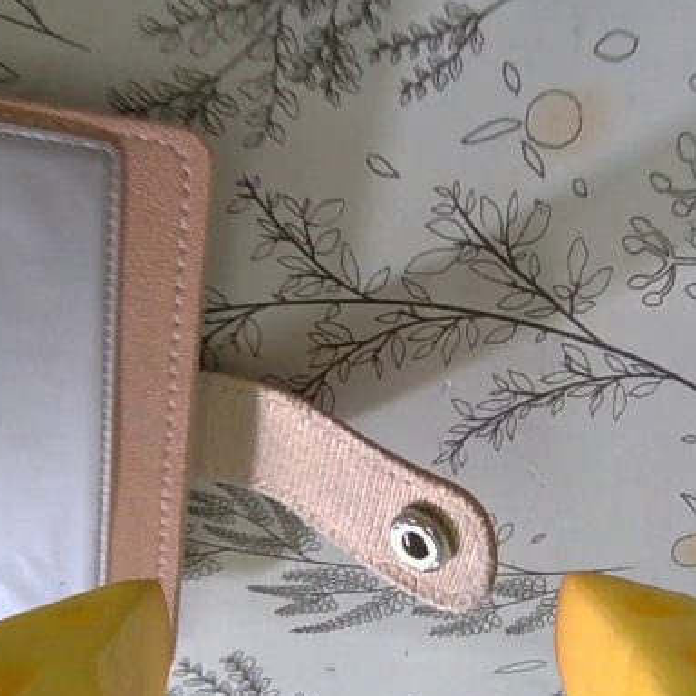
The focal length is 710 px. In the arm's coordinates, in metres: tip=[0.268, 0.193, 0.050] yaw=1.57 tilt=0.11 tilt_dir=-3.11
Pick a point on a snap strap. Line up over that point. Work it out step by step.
Snap strap: at (368, 515)
Where the gripper would land: (362, 517)
Error right in the image ≈ 0.001 m
Error up in the image ≈ 0.001 m
Image right, in the arm's axes = (cos(yaw), sin(yaw)) = (cos(1.57), sin(1.57)) = (0.001, 1.000)
Image up, in the arm's axes = (-sin(yaw), cos(yaw)) = (-1.000, 0.001)
Move = error right × image right + error up × image up = 0.001 × (0.001, 1.000) + 0.001 × (-1.000, 0.001) = (-0.001, 0.001) m
Target = tip + move = (0.268, 0.193) + (-0.001, 0.001) = (0.267, 0.194) m
Length of the move = √((-0.001)² + 0.001²) = 0.001 m
Lined up already (within 0.02 m)? 0.001 < 0.02, so yes
